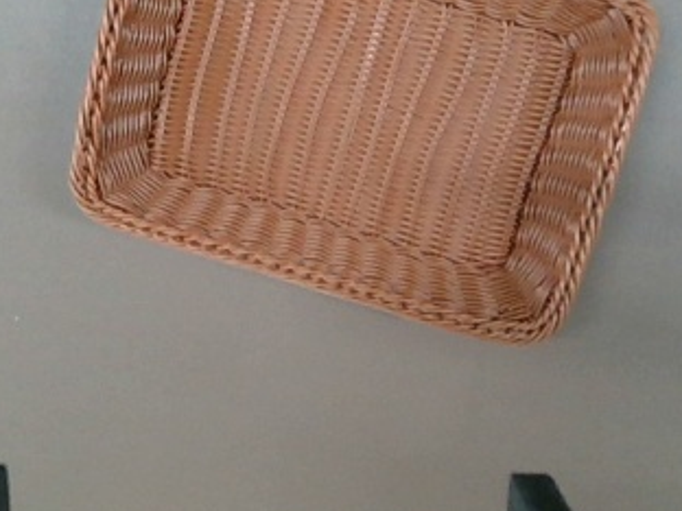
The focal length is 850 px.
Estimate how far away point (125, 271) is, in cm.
63.3
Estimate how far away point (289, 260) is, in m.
0.57
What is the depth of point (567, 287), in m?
0.56
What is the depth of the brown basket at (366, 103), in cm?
54.9
